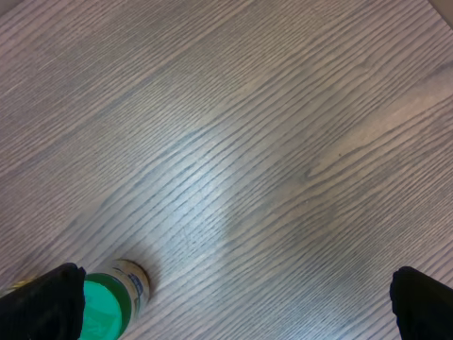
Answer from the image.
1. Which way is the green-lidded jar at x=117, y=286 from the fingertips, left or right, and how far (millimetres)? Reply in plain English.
The side offset from the fingertips to the green-lidded jar at x=117, y=286 works out to 116 mm left.
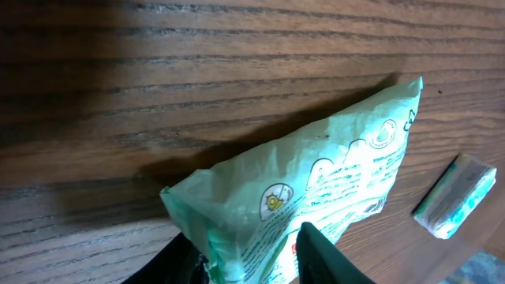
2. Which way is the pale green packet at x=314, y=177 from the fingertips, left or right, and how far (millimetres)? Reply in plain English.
The side offset from the fingertips to the pale green packet at x=314, y=177 works out to 22 mm right.
